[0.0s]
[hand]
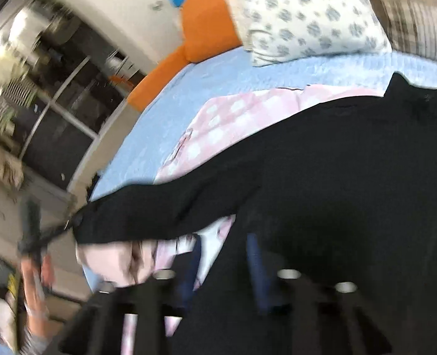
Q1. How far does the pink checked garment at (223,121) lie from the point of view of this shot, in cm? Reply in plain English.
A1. 39.8 centimeters.

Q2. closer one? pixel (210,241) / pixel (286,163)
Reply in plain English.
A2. Pixel (286,163).

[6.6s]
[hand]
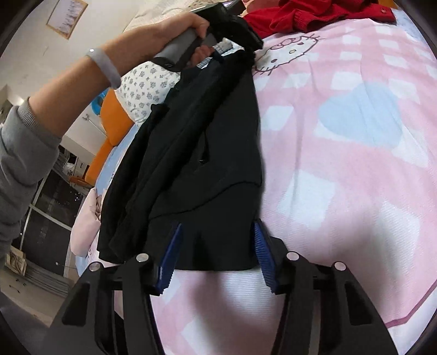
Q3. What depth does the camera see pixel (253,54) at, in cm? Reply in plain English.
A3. 23.9 centimeters.

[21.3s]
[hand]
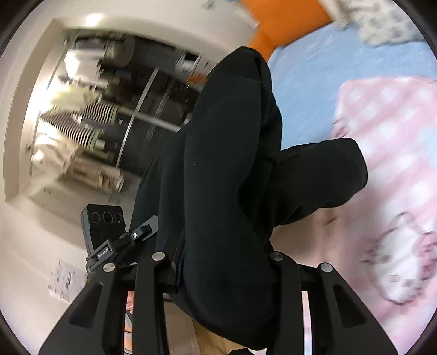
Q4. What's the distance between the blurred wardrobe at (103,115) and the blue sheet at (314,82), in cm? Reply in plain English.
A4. Around 220.4 centimeters, point to point.

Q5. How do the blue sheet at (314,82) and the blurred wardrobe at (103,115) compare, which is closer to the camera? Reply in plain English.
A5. The blue sheet is the nearer one.

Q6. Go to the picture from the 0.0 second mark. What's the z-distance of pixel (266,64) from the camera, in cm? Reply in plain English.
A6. 46.0 centimeters from the camera.

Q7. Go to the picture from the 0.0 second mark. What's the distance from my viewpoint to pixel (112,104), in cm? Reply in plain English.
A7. Estimated at 220.0 centimeters.

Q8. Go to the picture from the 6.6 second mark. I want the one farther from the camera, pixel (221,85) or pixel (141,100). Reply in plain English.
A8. My answer is pixel (141,100).

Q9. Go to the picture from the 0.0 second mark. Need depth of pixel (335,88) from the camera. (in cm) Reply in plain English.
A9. Somewhere near 26.2 centimeters.

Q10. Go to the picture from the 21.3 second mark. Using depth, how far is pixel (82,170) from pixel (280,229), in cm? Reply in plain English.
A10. About 256.0 centimeters, straight-line.

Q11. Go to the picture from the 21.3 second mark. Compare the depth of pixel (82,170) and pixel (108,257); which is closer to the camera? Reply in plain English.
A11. Pixel (108,257).

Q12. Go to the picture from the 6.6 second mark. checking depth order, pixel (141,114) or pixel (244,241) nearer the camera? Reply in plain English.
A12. Pixel (244,241) is in front.

